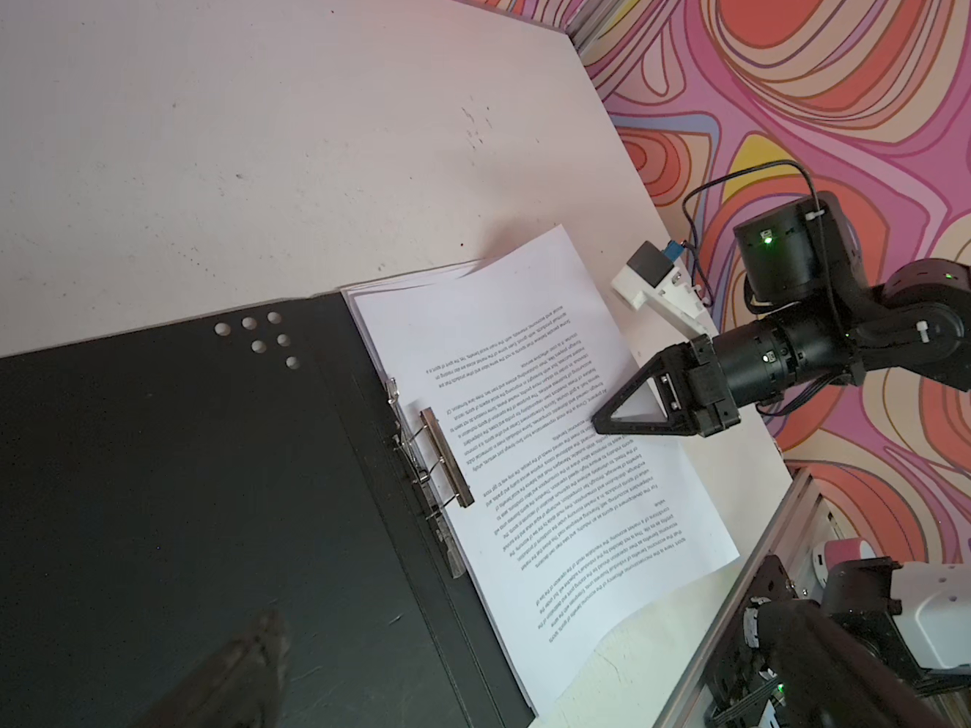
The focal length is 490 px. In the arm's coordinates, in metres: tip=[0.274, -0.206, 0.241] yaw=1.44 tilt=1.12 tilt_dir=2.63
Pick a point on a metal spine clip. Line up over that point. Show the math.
Metal spine clip: pixel (405, 438)
Going straight down, the gripper lands at: (247, 657)
Offset right in the image ≈ 0.068 m
Offset up in the image ≈ 0.125 m
Image right, in the arm's axes = (cos(yaw), sin(yaw)) = (cos(1.44), sin(1.44)) = (0.130, 0.991)
Image up, in the arm's axes = (-sin(yaw), cos(yaw)) = (-0.991, 0.130)
Move = offset right * image right + offset up * image up = 0.068 * (0.130, 0.991) + 0.125 * (-0.991, 0.130) = (-0.115, 0.084) m
Goal = tip + move = (0.274, -0.206) + (-0.115, 0.084) = (0.159, -0.122) m
Length of the move = sqrt((-0.115)^2 + 0.084^2) = 0.142 m
Lined up before moving (within 0.02 m)? 0.142 >= 0.02, so no
